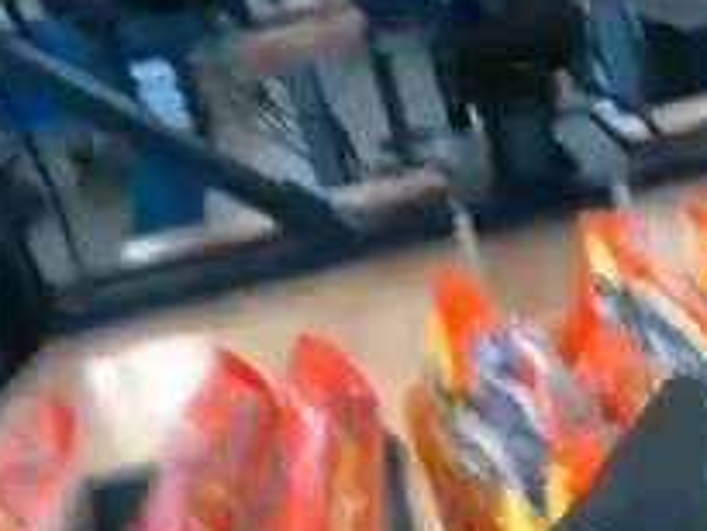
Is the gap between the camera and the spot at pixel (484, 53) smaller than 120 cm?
yes
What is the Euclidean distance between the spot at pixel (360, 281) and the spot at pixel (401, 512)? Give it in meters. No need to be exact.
about 0.41 m
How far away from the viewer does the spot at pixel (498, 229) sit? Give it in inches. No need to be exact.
about 29 in
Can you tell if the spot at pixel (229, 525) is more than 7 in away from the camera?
yes
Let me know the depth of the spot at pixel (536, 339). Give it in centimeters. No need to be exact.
about 35 cm
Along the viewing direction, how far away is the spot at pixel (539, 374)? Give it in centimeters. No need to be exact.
about 33 cm
